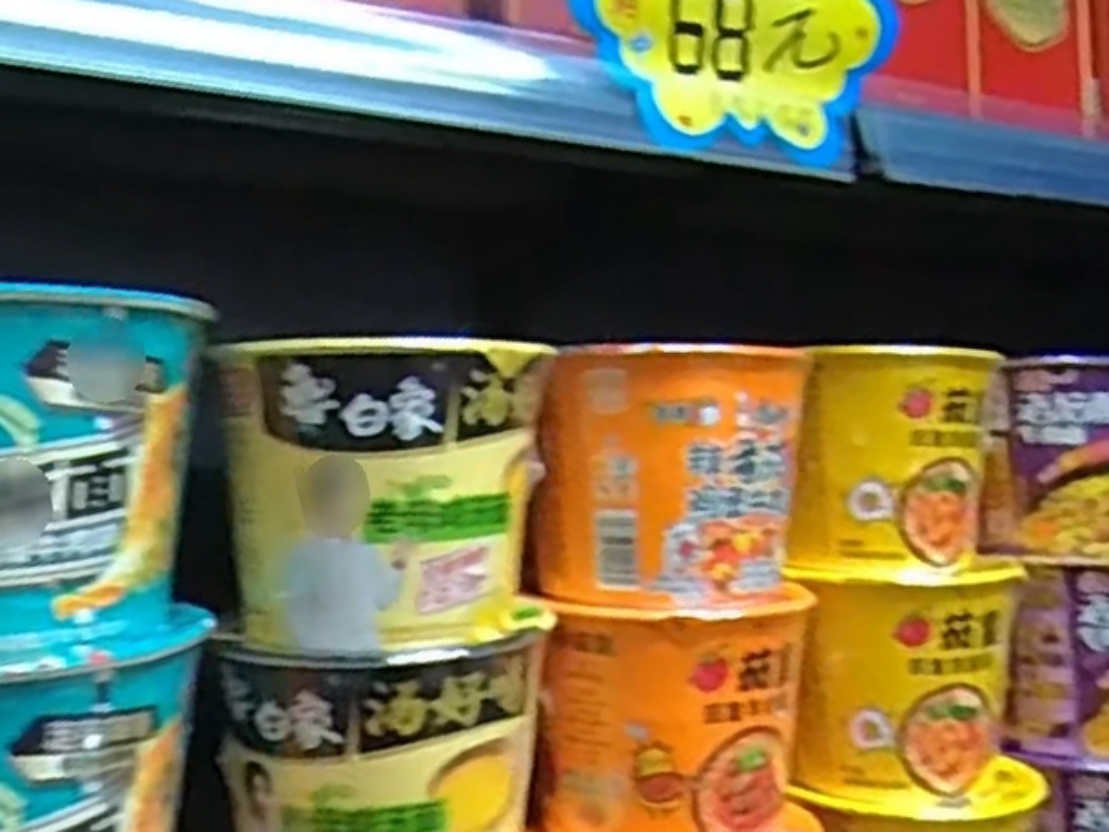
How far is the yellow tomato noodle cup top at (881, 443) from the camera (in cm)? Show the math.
Edges: (894, 345), (894, 562)
Actual span ≈ 10.6 cm
Span in pixels = 562 − 345 = 217 px
Focal length ≈ 1180 px
Distance = focal length × actual span ÷ span in pixels = 1180 × 10.6 ÷ 217 = 57.6 cm
